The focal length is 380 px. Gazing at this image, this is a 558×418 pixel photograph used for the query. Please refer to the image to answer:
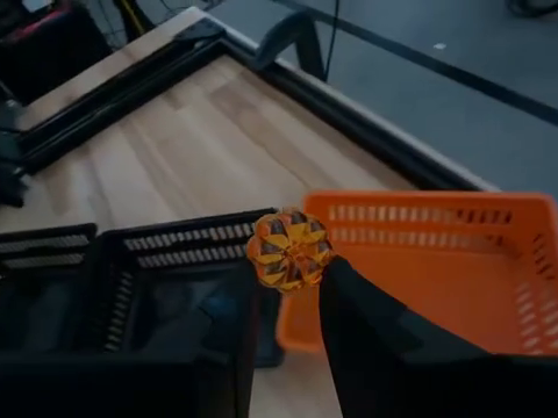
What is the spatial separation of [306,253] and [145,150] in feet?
1.26

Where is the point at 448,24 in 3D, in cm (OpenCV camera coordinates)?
(81.4, -89.3, 189.1)

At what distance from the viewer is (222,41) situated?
0.52 m

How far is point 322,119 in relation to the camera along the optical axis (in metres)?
0.41

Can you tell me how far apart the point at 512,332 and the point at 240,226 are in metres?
0.19

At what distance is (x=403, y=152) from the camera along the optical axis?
340 millimetres

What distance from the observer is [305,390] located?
25.5 cm

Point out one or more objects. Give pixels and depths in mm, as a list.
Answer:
- small faceted orange pumpkin ball (288, 252): 104 mm

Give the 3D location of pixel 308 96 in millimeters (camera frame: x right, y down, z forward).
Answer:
(31, -122, 415)

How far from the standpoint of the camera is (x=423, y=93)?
1646 millimetres

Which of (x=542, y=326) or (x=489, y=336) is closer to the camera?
(x=542, y=326)

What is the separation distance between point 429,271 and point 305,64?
1.065 feet

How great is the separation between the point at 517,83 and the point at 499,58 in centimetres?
17.9

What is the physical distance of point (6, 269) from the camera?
14.36 inches

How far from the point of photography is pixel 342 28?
6.784ft

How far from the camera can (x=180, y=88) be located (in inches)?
19.80

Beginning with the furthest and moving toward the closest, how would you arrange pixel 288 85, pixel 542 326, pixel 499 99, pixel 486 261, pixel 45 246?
pixel 499 99, pixel 288 85, pixel 45 246, pixel 486 261, pixel 542 326

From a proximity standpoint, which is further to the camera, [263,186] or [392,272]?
[263,186]
